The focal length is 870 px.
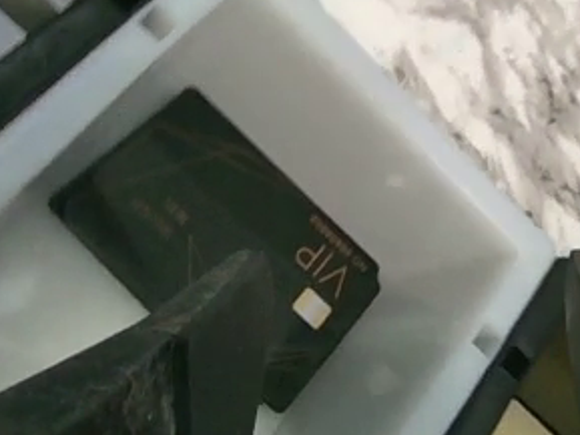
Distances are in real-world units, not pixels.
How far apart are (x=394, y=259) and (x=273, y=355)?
4.7cm

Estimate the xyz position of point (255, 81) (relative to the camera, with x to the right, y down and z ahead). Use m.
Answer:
(-0.009, -0.038, 0.248)

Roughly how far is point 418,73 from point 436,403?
14.6cm

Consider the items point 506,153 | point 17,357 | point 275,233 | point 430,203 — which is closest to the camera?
point 430,203

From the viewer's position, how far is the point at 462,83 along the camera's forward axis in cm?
32.5

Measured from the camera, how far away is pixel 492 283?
8.95 inches

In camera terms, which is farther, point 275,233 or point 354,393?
point 275,233

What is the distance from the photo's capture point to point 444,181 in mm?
225

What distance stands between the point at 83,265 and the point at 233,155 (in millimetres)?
54

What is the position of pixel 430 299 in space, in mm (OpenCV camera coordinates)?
(41, 24, 250)

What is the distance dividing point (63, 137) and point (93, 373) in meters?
0.105

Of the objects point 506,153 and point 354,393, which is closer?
point 354,393

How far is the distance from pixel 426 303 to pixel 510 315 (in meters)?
0.031

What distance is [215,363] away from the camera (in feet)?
0.382

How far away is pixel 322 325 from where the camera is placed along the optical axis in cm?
28.1

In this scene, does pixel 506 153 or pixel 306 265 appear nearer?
pixel 306 265

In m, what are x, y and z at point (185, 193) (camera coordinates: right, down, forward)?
(-0.030, -0.008, 0.273)

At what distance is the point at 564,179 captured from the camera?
33.5 cm

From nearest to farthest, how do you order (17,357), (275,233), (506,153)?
(17,357) < (275,233) < (506,153)

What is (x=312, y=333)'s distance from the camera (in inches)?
11.02

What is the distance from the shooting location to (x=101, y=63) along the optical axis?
0.650 feet

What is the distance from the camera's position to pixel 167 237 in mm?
269
